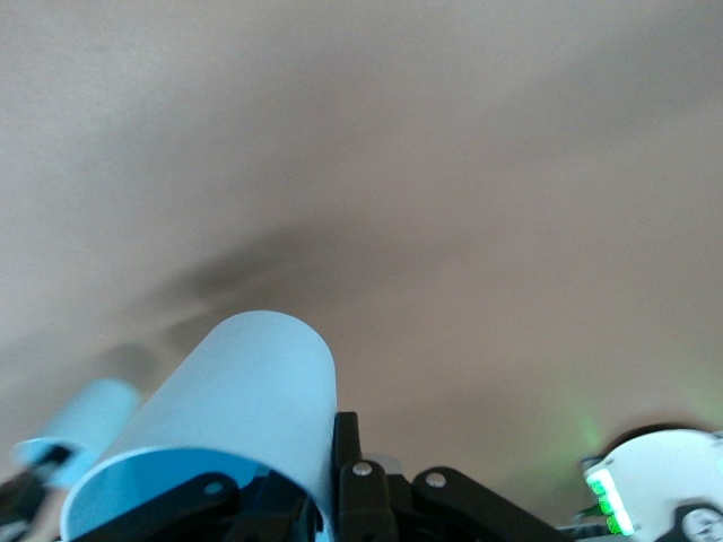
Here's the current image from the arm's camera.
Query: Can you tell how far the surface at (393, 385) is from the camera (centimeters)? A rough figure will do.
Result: 54 cm.
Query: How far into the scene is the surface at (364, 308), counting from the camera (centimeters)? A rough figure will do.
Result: 47 cm.
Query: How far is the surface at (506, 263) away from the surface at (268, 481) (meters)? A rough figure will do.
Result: 0.36 m.
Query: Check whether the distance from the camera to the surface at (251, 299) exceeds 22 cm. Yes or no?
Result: Yes.
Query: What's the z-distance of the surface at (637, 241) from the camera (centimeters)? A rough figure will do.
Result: 40 cm.
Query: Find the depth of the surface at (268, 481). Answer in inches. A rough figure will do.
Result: 4 in.
